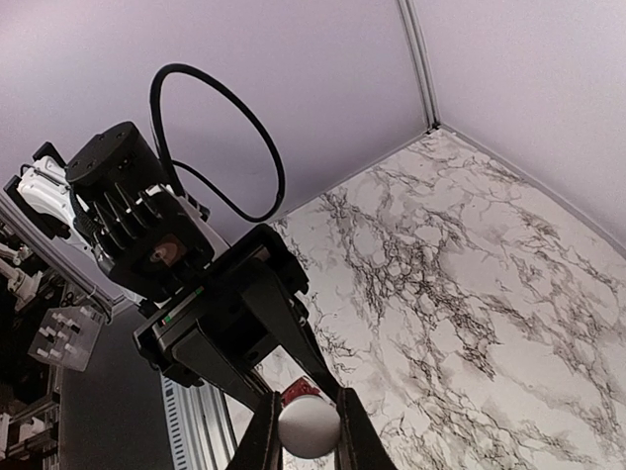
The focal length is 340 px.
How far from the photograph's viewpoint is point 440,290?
0.525 metres

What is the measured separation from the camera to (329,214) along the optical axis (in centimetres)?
74.5

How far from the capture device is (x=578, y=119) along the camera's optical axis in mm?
428

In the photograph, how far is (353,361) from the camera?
1.639ft

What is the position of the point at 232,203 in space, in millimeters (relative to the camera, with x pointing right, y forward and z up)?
(-188, 786, 74)

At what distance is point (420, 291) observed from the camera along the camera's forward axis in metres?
0.538

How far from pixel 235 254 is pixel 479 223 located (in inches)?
20.87

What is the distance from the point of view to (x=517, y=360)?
15.75 inches

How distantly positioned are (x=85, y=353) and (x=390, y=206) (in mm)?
825

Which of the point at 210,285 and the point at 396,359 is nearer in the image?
the point at 210,285

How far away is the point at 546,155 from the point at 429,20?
1.286 ft

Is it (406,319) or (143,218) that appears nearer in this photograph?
(143,218)

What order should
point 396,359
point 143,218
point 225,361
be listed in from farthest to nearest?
point 396,359
point 225,361
point 143,218

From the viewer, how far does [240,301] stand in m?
0.173

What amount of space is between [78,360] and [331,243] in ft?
2.283

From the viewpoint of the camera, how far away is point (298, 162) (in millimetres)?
799

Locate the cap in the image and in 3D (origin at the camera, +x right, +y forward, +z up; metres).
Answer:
(310, 426), at (0.000, 0.074, -0.046)

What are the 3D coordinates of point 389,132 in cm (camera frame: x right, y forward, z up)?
(19.9, 85.0, 26.7)
